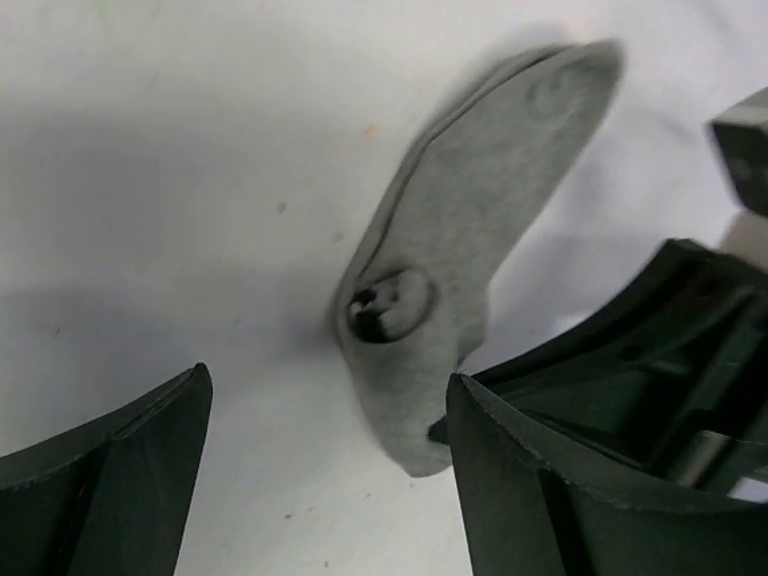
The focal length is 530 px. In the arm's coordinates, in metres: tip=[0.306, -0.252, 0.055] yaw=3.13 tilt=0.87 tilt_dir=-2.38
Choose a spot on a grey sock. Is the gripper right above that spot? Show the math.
Grey sock: pixel (479, 175)
Where the gripper would land: (251, 340)
Gap right in the picture: about 0.101 m
Gap up in the picture: about 0.053 m
Picture right, in the arm's axes = (cos(yaw), sin(yaw)) = (cos(3.13), sin(3.13)) = (-1.000, 0.012)
Picture up, in the arm's axes = (-sin(yaw), cos(yaw)) = (-0.012, -1.000)
Move = gap right * picture right + gap up * picture up = 0.101 * (-1.000, 0.012) + 0.053 * (-0.012, -1.000) = (-0.102, -0.052) m
Goal = tip + move = (0.306, -0.252) + (-0.102, -0.052) = (0.204, -0.304) m
Length of the move = sqrt((-0.102)^2 + (-0.052)^2) = 0.114 m
Lined up (within 0.02 m)? 0.114 >= 0.02, so no
